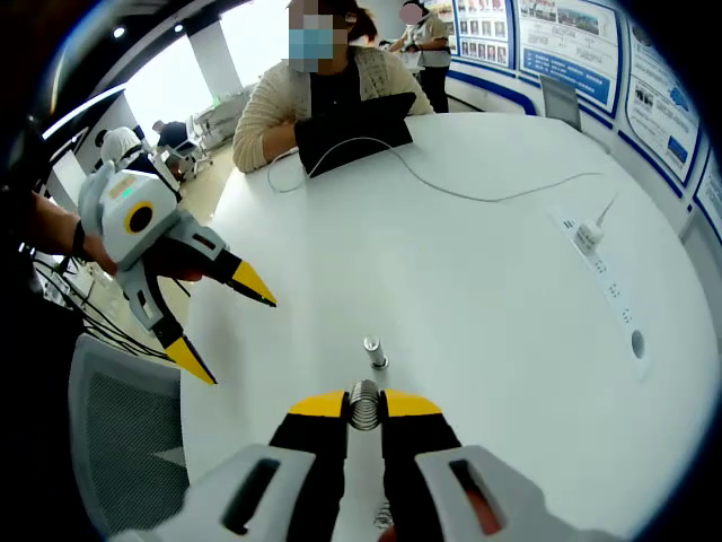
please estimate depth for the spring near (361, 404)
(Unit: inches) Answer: 3.9 inches
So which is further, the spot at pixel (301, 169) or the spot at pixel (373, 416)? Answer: the spot at pixel (301, 169)
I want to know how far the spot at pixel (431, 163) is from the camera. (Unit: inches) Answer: 14.8 inches
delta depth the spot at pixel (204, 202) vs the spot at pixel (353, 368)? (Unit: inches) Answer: 70.6 inches
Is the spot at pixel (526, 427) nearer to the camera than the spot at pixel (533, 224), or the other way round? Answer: the spot at pixel (526, 427)
